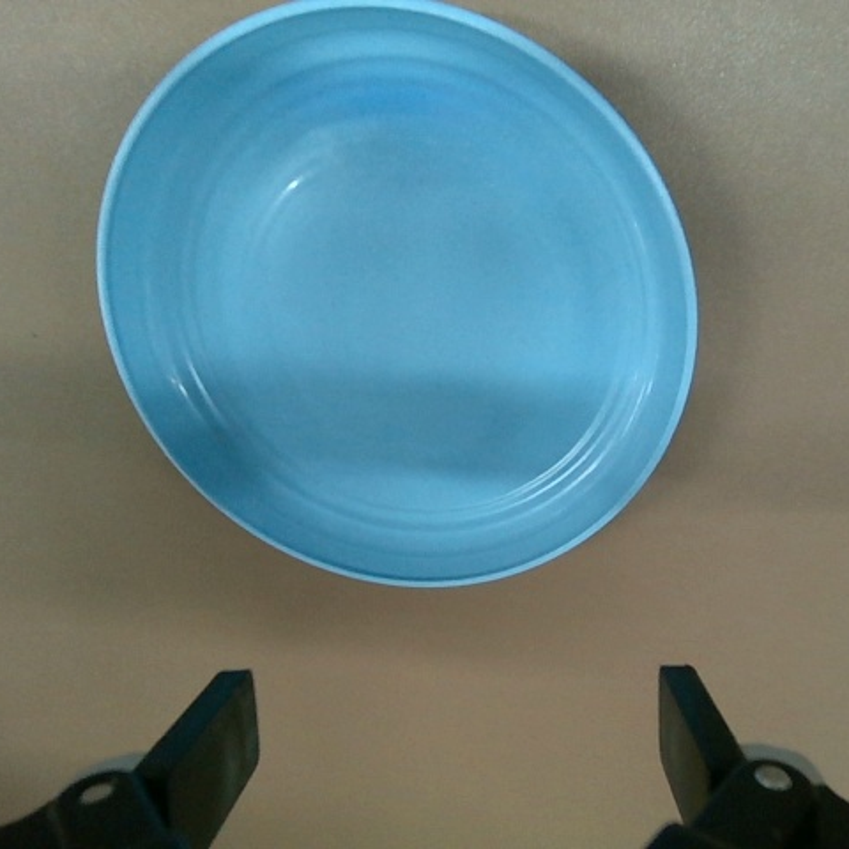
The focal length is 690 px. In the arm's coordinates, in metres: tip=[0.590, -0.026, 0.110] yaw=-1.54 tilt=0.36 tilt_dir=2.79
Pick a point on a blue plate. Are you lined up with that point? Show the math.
Blue plate: pixel (400, 308)
Where the gripper would land: (511, 464)
Offset right in the picture ≈ -0.039 m
Offset up in the picture ≈ 0.059 m
Picture right, in the arm's axes = (cos(yaw), sin(yaw)) = (cos(-1.54), sin(-1.54)) = (0.031, -1.000)
Picture up, in the arm's axes = (-sin(yaw), cos(yaw)) = (1.000, 0.031)
Move = offset right × picture right + offset up × picture up = -0.039 × (0.031, -1.000) + 0.059 × (1.000, 0.031) = (0.058, 0.041) m
Goal = tip + move = (0.590, -0.026) + (0.058, 0.041) = (0.648, 0.015) m
Length of the move = √(0.058² + 0.041²) = 0.071 m
Lined up (within 0.02 m)? 0.071 ≥ 0.02, so no
